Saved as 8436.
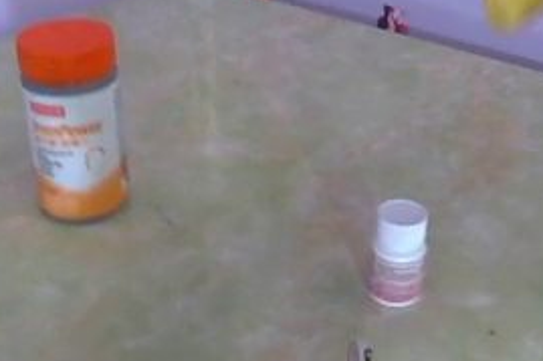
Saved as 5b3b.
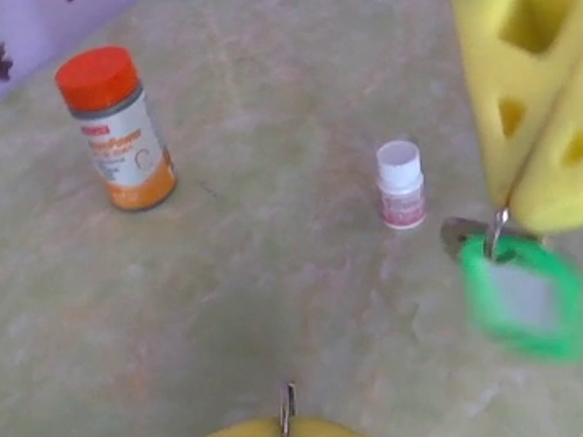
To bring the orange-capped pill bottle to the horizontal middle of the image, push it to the right.
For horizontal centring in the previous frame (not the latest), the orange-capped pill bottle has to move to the right.
